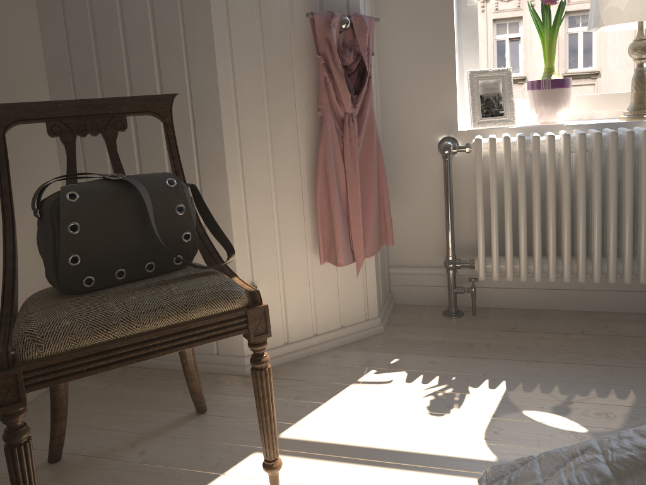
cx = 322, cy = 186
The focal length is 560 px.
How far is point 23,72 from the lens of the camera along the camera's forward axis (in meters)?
1.72

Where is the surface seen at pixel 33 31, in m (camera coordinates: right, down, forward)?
(-0.92, -0.49, 1.76)

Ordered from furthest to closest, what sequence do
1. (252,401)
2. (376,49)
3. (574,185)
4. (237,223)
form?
(376,49), (574,185), (237,223), (252,401)

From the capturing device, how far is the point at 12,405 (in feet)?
3.19

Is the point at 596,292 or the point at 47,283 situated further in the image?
the point at 596,292

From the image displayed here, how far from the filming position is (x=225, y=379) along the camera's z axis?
1.75m

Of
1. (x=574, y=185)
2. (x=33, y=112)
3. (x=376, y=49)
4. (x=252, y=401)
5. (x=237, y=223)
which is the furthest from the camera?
(x=376, y=49)

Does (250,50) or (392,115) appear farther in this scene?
(392,115)

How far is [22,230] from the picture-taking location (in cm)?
170

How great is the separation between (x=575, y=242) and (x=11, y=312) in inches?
69.1

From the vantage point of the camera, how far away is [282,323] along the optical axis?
1832 mm

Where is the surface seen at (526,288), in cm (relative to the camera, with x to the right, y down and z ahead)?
(78, 39, 213)

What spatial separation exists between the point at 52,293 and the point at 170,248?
0.25 metres

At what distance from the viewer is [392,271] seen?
7.39ft

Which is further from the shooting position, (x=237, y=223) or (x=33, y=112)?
(x=237, y=223)

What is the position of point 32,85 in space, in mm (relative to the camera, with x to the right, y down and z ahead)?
(-914, -317, 1751)

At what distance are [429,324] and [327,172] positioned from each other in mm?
728

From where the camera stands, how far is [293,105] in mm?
1772

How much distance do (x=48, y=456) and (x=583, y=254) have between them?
1715 millimetres

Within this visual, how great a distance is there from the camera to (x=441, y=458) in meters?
1.30

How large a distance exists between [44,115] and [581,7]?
1.93m

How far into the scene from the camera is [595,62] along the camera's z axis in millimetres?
2169

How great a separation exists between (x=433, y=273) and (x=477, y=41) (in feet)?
3.13
